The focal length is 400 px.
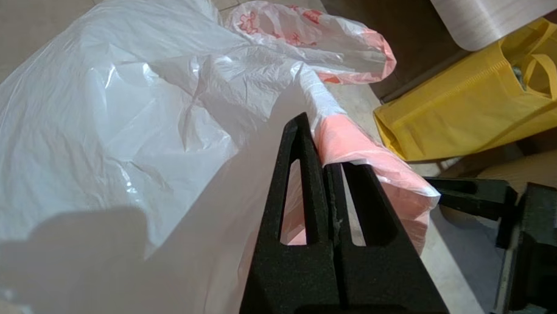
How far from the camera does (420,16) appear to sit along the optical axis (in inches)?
43.42

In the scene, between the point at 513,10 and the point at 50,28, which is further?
the point at 50,28

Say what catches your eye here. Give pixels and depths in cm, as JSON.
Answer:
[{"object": "yellow bag", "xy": [499, 96], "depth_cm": 68.8}]

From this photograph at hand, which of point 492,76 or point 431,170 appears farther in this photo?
point 431,170

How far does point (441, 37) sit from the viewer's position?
111.2 cm

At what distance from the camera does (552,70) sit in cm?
69.6

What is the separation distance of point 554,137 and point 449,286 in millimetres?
463

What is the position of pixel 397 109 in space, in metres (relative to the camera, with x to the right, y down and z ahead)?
(0.269, -0.109, 0.911)

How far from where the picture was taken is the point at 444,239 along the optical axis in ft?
3.27

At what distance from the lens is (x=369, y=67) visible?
64.3cm

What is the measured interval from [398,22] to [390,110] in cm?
29.7

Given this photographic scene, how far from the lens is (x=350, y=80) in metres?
0.67

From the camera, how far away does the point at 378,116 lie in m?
0.97

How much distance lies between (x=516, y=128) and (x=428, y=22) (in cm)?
47.8

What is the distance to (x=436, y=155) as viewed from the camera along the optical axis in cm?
90.8

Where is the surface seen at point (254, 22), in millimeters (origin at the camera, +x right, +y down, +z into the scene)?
(-50, -262, 771)

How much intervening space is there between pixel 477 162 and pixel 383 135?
0.28m
